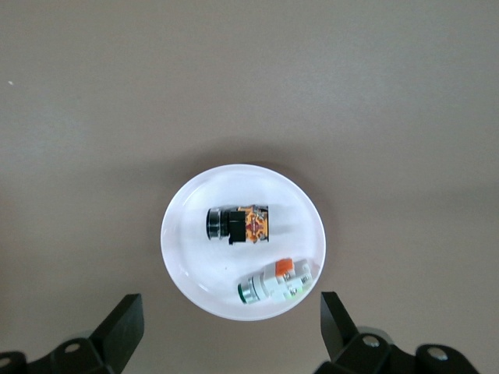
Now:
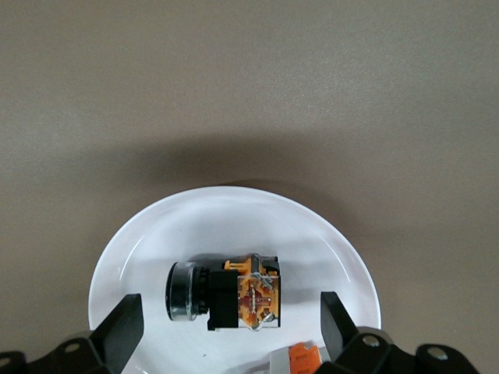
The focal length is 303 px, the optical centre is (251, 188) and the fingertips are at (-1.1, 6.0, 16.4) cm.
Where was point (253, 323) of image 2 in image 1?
[254, 240]
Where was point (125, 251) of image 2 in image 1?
[181, 204]
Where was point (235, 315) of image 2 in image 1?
[243, 234]
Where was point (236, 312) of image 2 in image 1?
[244, 232]
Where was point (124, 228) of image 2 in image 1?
[180, 191]
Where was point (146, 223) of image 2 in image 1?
[193, 187]
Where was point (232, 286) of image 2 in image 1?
[242, 218]
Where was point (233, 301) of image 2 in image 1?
[242, 226]
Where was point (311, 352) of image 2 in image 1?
[287, 262]
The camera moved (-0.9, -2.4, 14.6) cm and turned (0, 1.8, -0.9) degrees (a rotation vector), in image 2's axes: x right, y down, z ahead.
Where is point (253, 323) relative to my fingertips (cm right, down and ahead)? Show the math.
Match in image 1: (254, 240)
Lens distortion: small
Without the rotation = (254, 240) rotated by (0, -1.8, 0.9) degrees = (244, 240)
Disparity in y = 240 - 323 = -83 px
Pixels from centre = 240 - 188 = 52 px
Depth = (focal length * move down - pixels from centre * move ahead) / disparity = (303 * (-2.4) - 52 * 14.6) / (-83) = (-727.2 - 759.2) / (-83) = -1486.4 / (-83) = 17.9 cm
Right of the camera = (x - centre x) * depth / focal length = (253 - 251) * 17.9 / 303 = 0.1 cm
Down from the camera = (y - centre y) * depth / focal length = (323 - 188) * 17.9 / 303 = 8.0 cm
From the fingertips = (right, down, depth) - fingertips = (0.1, 8.0, 17.9) - (-1.1, 6.0, 16.4) = (1.2, 2.0, 1.5) cm
Would the fingertips close on that exact spot? no
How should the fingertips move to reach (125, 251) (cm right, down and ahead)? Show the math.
Match in image 1: (181, 204)
Lens distortion: small
Without the rotation = (181, 204) rotated by (0, -1.8, 0.9) degrees = (171, 203)
Disparity in y = 203 - 251 = -48 px
Pixels from centre = 203 - 188 = 15 px
Depth = (focal length * move down - pixels from centre * move ahead) / disparity = (303 * (-2.4) - 15 * 14.6) / (-48) = (-727.2 - 219) / (-48) = -946.2 / (-48) = 19.7 cm
Right of the camera = (x - centre x) * depth / focal length = (125 - 251) * 19.7 / 303 = -8.2 cm
Down from the camera = (y - centre y) * depth / focal length = (251 - 188) * 19.7 / 303 = 4.1 cm
From the fingertips = (right, down, depth) - fingertips = (-8.2, 4.1, 19.7) - (-1.1, 6.0, 16.4) = (-7.1, -1.9, 3.3) cm
Would the fingertips close on that exact spot? no
